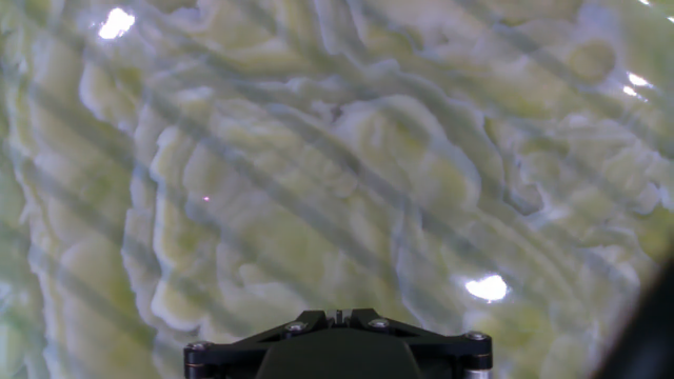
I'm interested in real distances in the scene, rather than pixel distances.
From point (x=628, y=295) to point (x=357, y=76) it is 8 in.
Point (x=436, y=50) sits 11 in from the camera.
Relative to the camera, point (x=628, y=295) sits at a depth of 11 in.
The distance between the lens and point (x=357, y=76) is 11 in.
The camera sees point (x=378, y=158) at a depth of 11 in.
